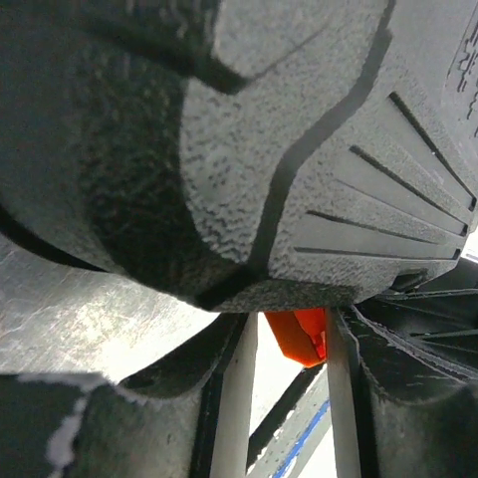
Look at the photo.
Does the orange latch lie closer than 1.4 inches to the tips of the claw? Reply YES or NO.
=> YES.
